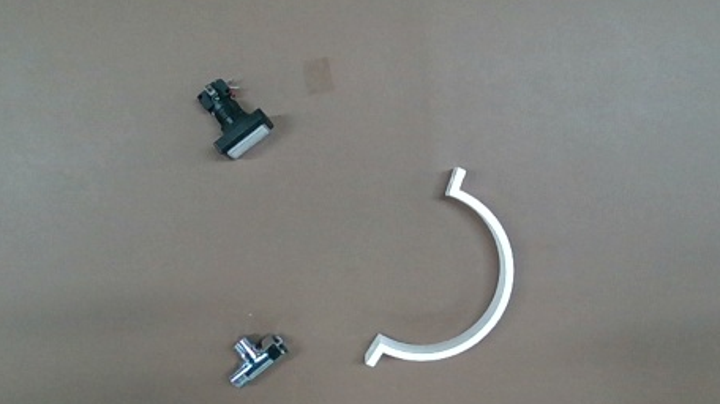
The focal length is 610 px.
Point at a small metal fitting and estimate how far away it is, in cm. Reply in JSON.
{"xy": [261, 355], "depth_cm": 55.4}
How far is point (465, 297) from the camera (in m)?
0.563
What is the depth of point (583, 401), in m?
0.577
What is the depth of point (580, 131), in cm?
54.4
